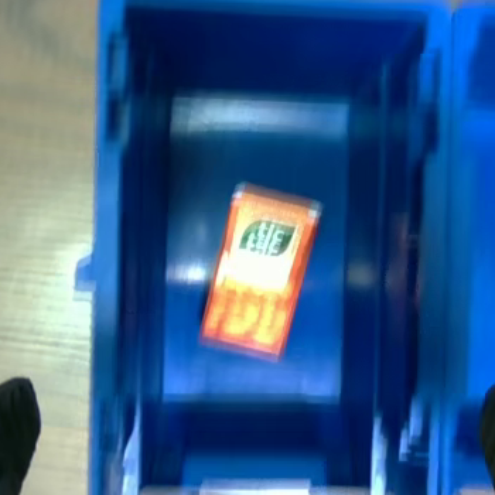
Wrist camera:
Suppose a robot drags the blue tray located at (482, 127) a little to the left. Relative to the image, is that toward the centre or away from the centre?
toward the centre
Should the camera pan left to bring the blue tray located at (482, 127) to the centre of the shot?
no
